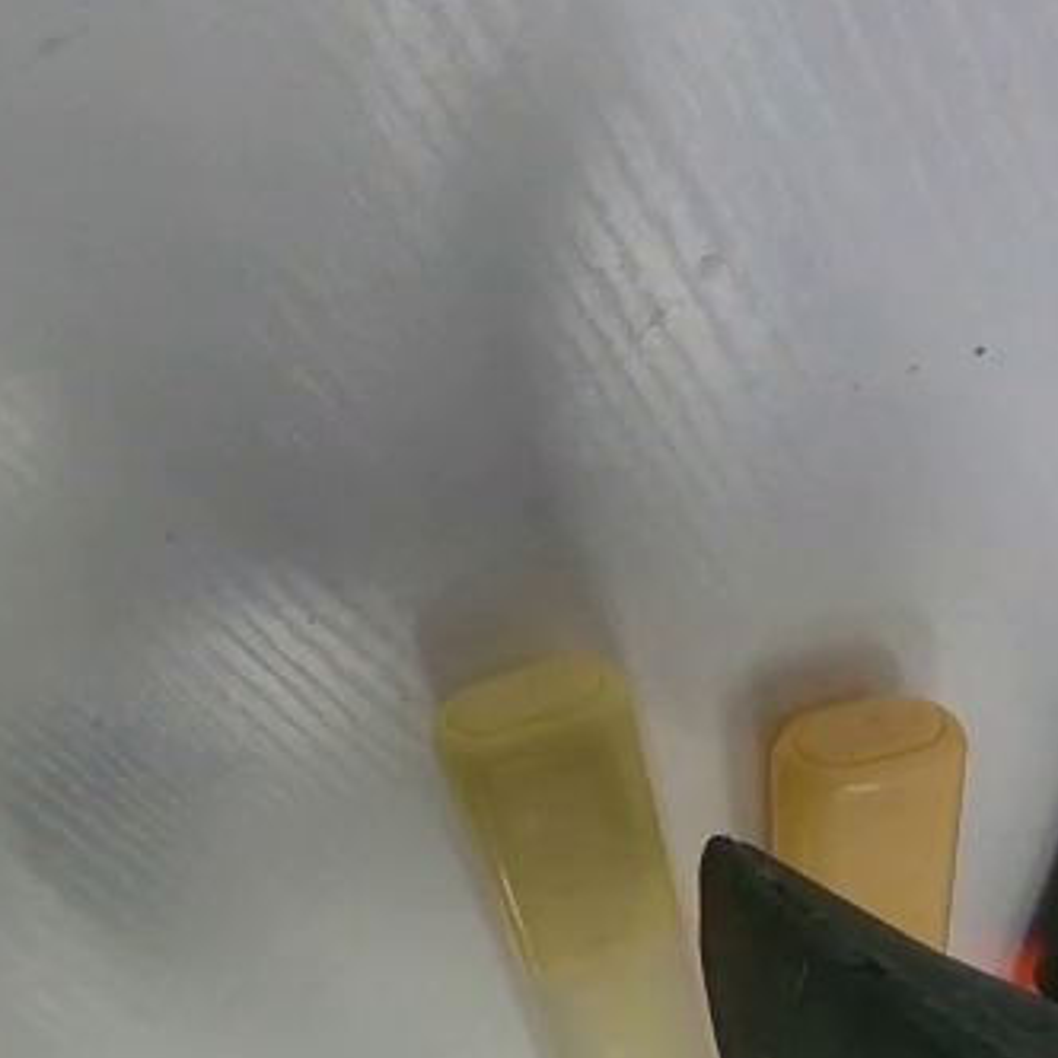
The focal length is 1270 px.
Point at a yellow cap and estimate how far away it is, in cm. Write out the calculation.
Pixel: (868, 772)
Edge pixels: (773, 809), (957, 826)
Apparent size = √((957 - 773)² + (826 - 809)²) = 185 px
Real size ≈ 2.3 cm
Distance = focal length × real size / apparent size = 1270 × 2.3 / 185 = 15.8 cm
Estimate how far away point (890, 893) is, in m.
0.166
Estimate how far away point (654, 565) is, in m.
0.154
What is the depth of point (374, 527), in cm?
14.7
